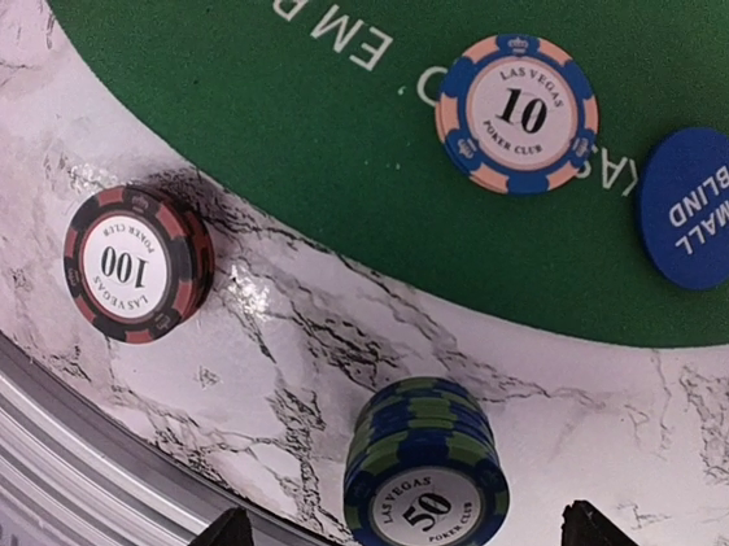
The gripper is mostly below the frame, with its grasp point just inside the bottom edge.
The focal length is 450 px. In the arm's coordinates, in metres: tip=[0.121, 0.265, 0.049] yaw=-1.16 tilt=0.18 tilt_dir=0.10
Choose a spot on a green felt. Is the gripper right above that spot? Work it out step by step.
Green felt: at (327, 142)
Spot straight below the gripper: (408, 521)
Error right in the picture ~ -0.017 m
Error up in the picture ~ 0.086 m
Picture right, in the arm's axes = (cos(yaw), sin(yaw)) = (cos(-1.16), sin(-1.16)) = (0.399, -0.917)
Picture up, in the arm's axes = (-sin(yaw), cos(yaw)) = (0.917, 0.399)
Move = error right * picture right + error up * picture up = -0.017 * (0.399, -0.917) + 0.086 * (0.917, 0.399) = (0.072, 0.050) m
Target = tip + move = (0.121, 0.265) + (0.072, 0.050) = (0.193, 0.315) m
Length of the move = sqrt(0.072**2 + 0.050**2) = 0.088 m
Lined up (within 0.02 m)? 0.088 >= 0.02, so no
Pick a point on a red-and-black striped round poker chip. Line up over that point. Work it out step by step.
Red-and-black striped round poker chip: at (136, 247)
Spot straight below the gripper: (408, 521)
Error right in the picture ~ -0.063 m
Error up in the picture ~ 0.065 m
Picture right, in the arm's axes = (cos(yaw), sin(yaw)) = (cos(-1.16), sin(-1.16)) = (0.399, -0.917)
Picture up, in the arm's axes = (-sin(yaw), cos(yaw)) = (0.917, 0.399)
Move = error right * picture right + error up * picture up = -0.063 * (0.399, -0.917) + 0.065 * (0.917, 0.399) = (0.034, 0.084) m
Target = tip + move = (0.121, 0.265) + (0.034, 0.084) = (0.155, 0.349) m
Length of the move = sqrt(0.034**2 + 0.084**2) = 0.091 m
Lined up to begin with (within 0.02 m)? 0.091 >= 0.02, so no
